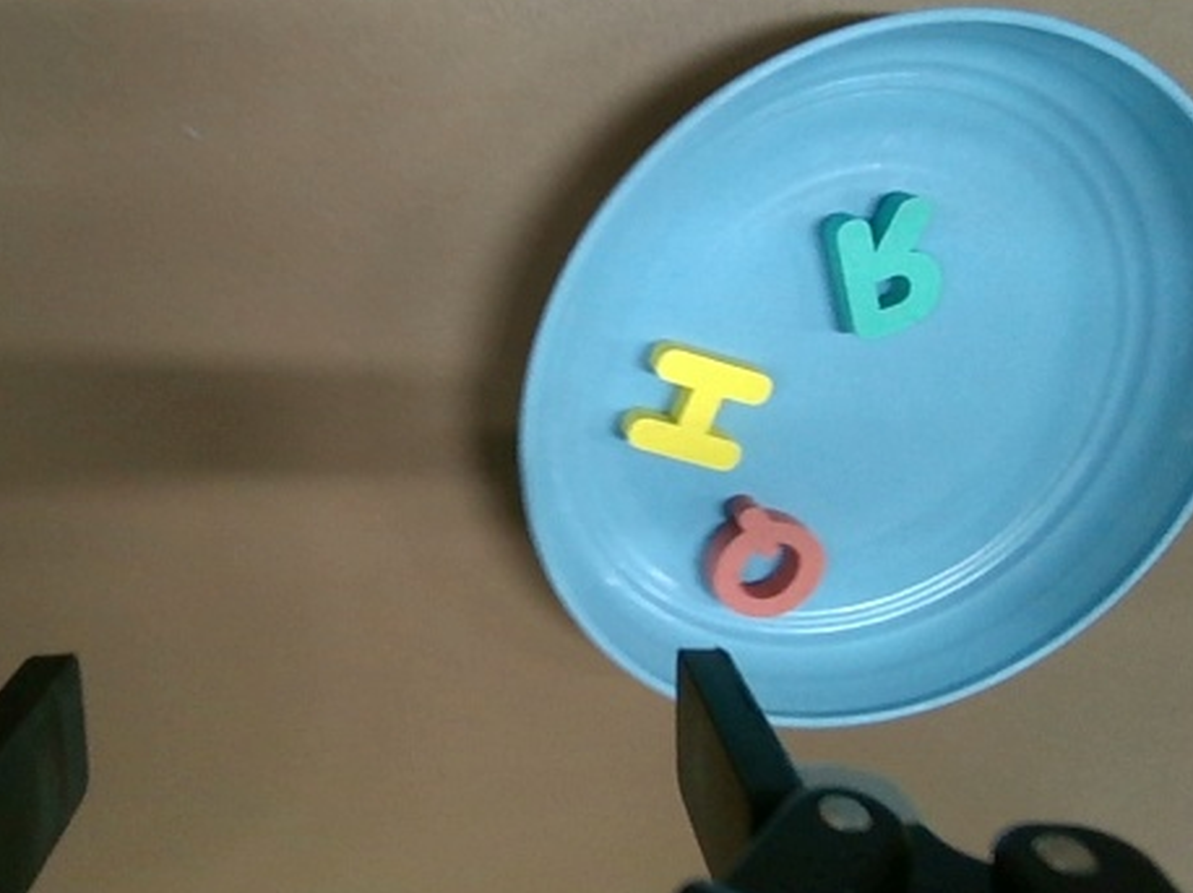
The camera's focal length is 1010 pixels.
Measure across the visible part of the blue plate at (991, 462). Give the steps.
True size ≈ 19.3 cm
Edge pixels: (607, 651), (1174, 84)
Size in pixels = √((1174 − 607)² + (651 − 84)²) = 802 px
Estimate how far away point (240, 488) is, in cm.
26.2
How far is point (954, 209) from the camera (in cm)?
25.8
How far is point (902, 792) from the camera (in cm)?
32.8
